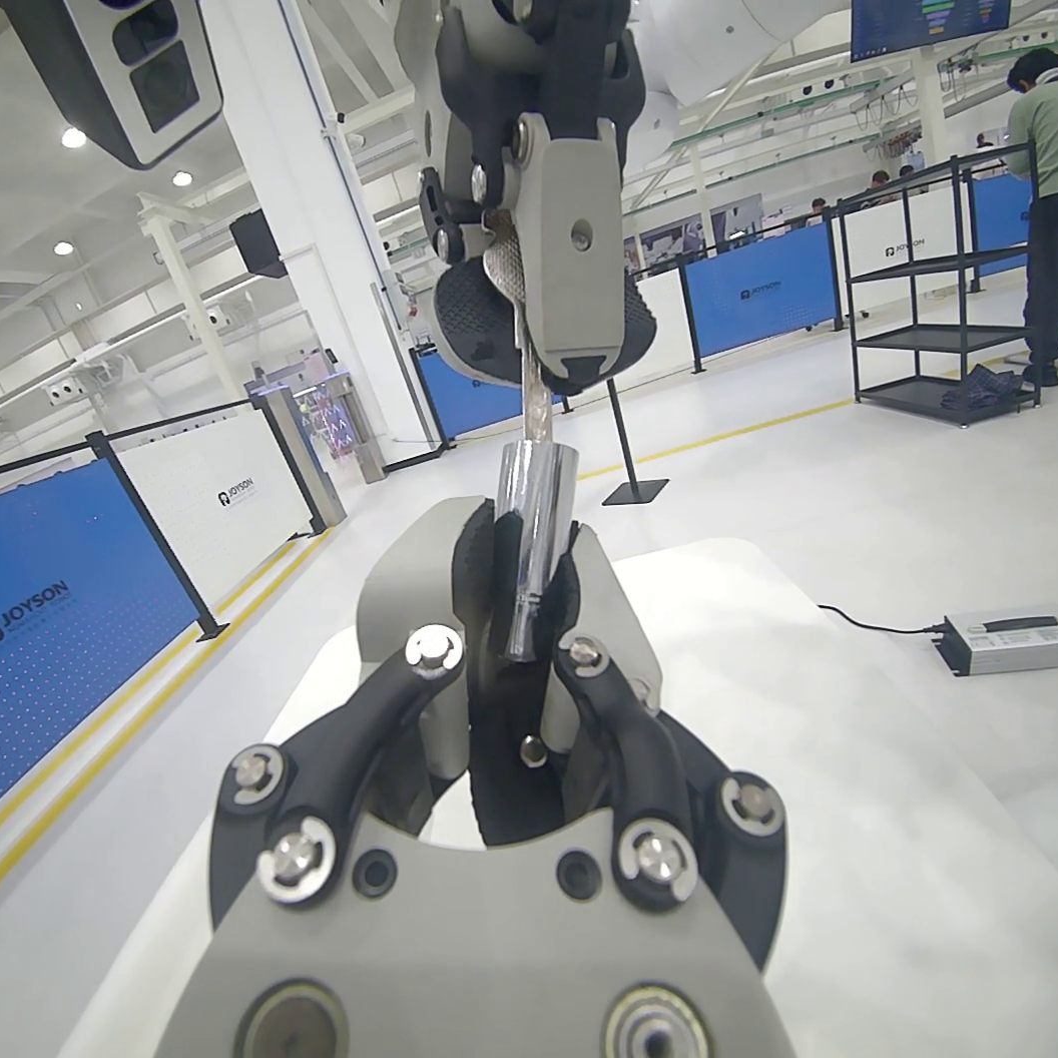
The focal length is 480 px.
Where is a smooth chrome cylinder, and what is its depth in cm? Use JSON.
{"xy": [539, 472], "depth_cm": 11.4}
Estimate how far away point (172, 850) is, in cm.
127.2
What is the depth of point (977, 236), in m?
3.341
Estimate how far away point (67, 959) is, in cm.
102.4
